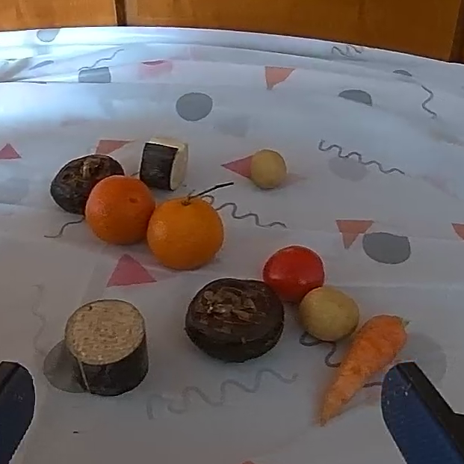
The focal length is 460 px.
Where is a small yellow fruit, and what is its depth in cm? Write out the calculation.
Position in the image: (326, 310)
Edge pixels: (317, 337), (340, 291)
Span in pixels = sqrt((340 - 317)^2 + (337 - 291)^2) = 51 px
Actual span: about 2.4 cm
Distance = focal length * actual span / span in pixels = 460 * 2.4 / 51 = 21.6 cm
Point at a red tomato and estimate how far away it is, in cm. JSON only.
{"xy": [293, 270], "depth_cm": 22.1}
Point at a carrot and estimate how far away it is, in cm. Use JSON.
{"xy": [376, 344], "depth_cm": 18.9}
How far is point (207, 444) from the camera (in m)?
0.170
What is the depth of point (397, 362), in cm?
20.0
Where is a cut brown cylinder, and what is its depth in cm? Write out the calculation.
Position in the image: (106, 330)
Edge pixels: (100, 299), (111, 395)
Span in pixels = sqrt((111 - 100)^2 + (395 - 299)^2) = 97 px
Actual span: about 4.2 cm
Distance = focal length * actual span / span in pixels = 460 * 4.2 / 97 = 19.9 cm
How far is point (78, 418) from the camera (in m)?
0.177
